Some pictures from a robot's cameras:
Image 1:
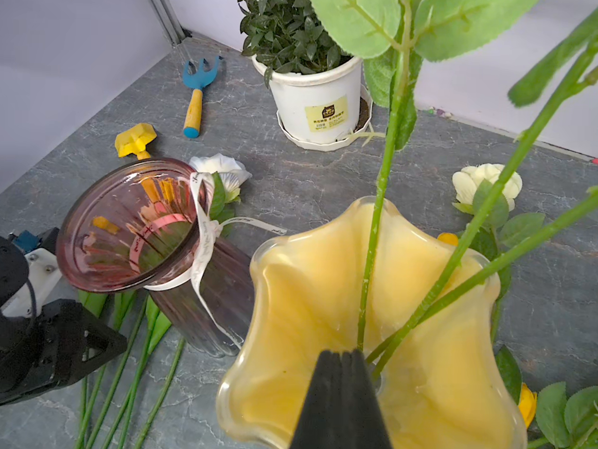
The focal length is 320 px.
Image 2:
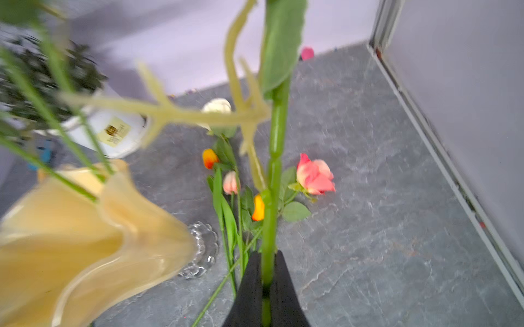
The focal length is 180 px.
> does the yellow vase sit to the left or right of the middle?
Left.
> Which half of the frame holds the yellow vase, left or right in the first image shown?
Right.
